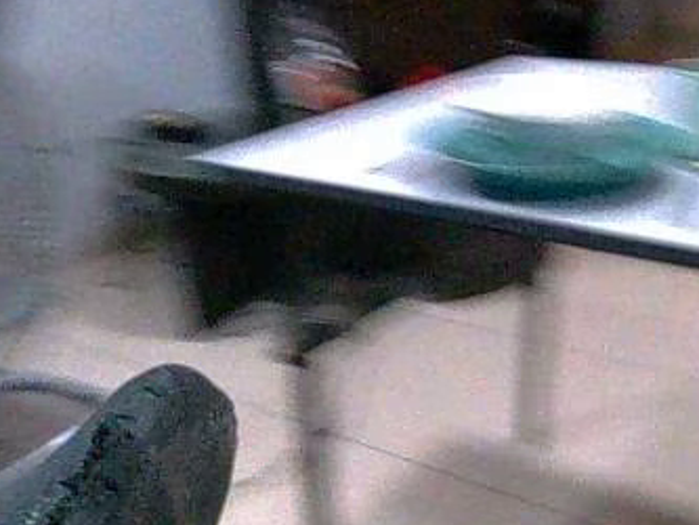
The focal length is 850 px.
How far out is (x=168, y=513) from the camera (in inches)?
3.23

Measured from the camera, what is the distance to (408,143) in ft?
2.856

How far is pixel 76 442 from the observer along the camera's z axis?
0.252 feet

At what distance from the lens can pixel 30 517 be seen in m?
0.066

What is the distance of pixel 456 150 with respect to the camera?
72.3 cm

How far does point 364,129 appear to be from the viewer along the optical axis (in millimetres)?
928

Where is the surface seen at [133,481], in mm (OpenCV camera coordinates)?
(-19, 19, 76)

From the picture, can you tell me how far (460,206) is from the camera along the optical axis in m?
0.685

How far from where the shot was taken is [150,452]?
0.080 metres

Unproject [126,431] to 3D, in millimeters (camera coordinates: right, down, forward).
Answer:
(-20, 15, 79)

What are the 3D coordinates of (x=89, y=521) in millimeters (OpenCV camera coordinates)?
(-21, 21, 69)

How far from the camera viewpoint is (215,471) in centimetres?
9.7

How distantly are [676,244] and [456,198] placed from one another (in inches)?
7.49

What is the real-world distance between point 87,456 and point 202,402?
0.025 meters
